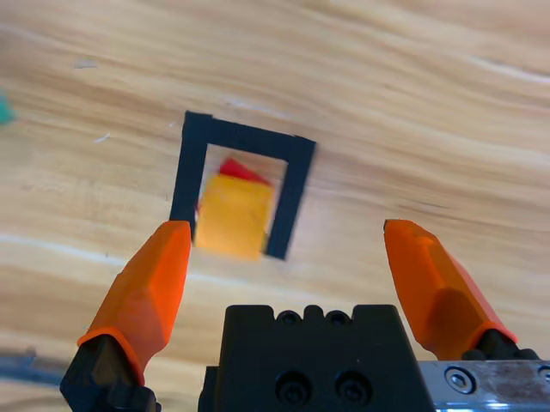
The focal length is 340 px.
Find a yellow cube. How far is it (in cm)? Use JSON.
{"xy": [235, 205], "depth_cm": 19.1}
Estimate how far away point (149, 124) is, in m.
0.253
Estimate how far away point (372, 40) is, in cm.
24.3
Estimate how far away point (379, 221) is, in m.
0.281
